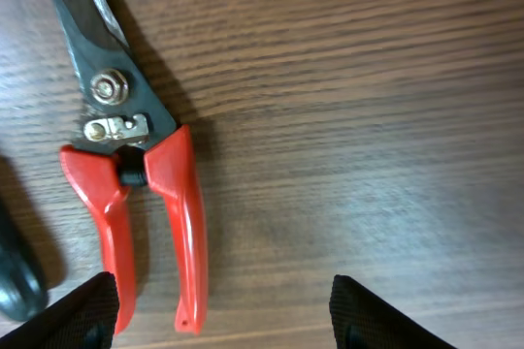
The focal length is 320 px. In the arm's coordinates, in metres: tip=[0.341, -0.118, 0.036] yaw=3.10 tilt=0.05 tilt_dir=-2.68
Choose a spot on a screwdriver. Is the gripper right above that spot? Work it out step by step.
Screwdriver: at (10, 272)
Spot straight below the gripper: (220, 208)
Gap right in the picture ≈ -0.090 m
Gap up in the picture ≈ -0.023 m
Picture right, in the arm's axes = (cos(yaw), sin(yaw)) = (cos(3.10), sin(3.10)) = (-0.999, 0.042)
Picture up, in the arm's axes = (-sin(yaw), cos(yaw)) = (-0.042, -0.999)
Move = gap right × picture right + gap up × picture up = -0.090 × (-0.999, 0.042) + (-0.023) × (-0.042, -0.999) = (0.091, 0.019) m
Goal = tip + move = (0.341, -0.118) + (0.091, 0.019) = (0.432, -0.099) m
Distance to move = √(0.091² + 0.019²) = 0.093 m
Lined up (within 0.02 m)? 0.093 ≥ 0.02, so no
